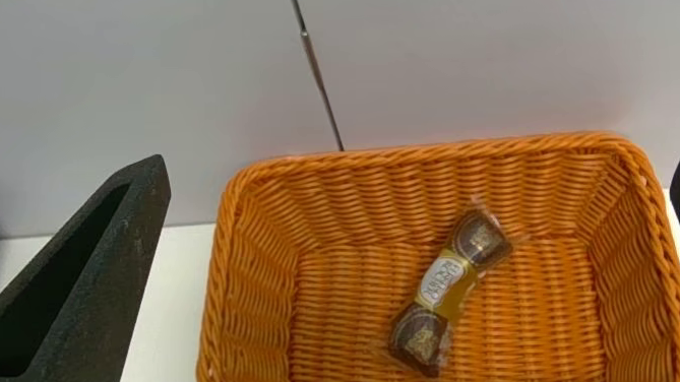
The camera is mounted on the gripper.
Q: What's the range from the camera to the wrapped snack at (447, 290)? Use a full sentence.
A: Measured from the camera, the wrapped snack at (447, 290) is 44.3 cm away.
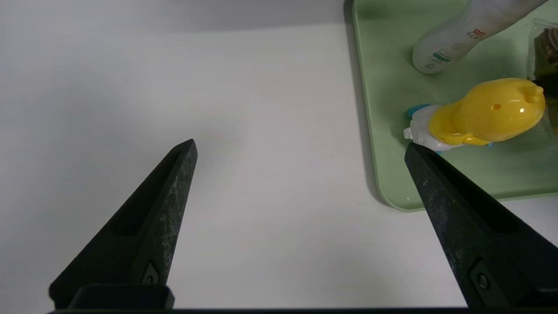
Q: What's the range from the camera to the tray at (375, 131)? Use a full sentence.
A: Measured from the camera, the tray at (375, 131) is 31.7 cm away.
